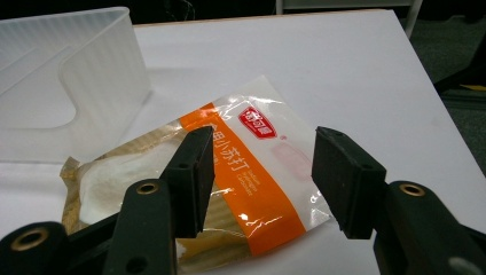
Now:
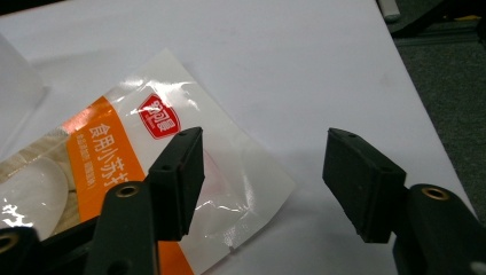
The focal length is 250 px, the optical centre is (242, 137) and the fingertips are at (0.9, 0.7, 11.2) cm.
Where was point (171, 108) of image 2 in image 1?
[266, 119]
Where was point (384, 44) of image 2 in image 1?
[432, 96]
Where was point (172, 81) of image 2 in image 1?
[267, 99]
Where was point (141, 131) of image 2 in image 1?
[245, 131]
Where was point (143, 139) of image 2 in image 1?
[249, 137]
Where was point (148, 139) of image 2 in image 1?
[253, 138]
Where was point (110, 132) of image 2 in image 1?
[219, 129]
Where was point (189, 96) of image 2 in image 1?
[281, 112]
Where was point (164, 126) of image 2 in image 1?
[263, 131]
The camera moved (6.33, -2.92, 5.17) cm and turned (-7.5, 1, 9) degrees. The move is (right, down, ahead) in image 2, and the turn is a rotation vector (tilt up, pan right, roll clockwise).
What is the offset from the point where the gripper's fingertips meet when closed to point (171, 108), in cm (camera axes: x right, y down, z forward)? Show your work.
Same point in image 1: (266, 119)
Lens distortion: small
With the camera's turn undone = (266, 119) rotated by (7.5, -1, -9) degrees = (256, 82)
Disparity in x = 256 - 171 = 85 px
Pixels from centre = 256 - 242 = 14 px
Depth = (focal length · move right - pixels from centre · move ahead) / disparity = (250 · 6.33 - 14 · 5.17) / 85 = (1582.5 - 72.38) / 85 = 1510.12 / 85 = 17.8 cm
Right of the camera = (x - centre x) · depth / focal length = (171 - 242) · 17.8 / 250 = -5.1 cm
Down from the camera = (y - centre y) · depth / focal length = (108 - 137) · 17.8 / 250 = -2.1 cm
From the fingertips = (right, down, depth) - fingertips = (-5.1, -2.1, 17.8) - (0.9, 0.7, 11.2) = (-6.0, -2.8, 6.6) cm
Would closing now pinch that exact spot? no
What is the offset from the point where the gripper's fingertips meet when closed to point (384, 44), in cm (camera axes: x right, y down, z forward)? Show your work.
Same point in image 1: (432, 96)
Lens distortion: small
With the camera's turn undone = (432, 96) rotated by (7.5, -1, -9) degrees = (421, 32)
Disparity in x = 421 - 384 = 37 px
Pixels from centre = 421 - 242 = 179 px
Depth = (focal length · move right - pixels from centre · move ahead) / disparity = (250 · 6.33 - 179 · 5.17) / 37 = (1582.5 - 925.43) / 37 = 657.07 / 37 = 17.8 cm
Right of the camera ≈ 10.3 cm
Down from the camera ≈ -6.7 cm
From the fingertips = (right, down, depth) - fingertips = (10.3, -6.7, 17.8) - (0.9, 0.7, 11.2) = (9.4, -7.4, 6.6) cm
Would closing now pinch that exact spot? no
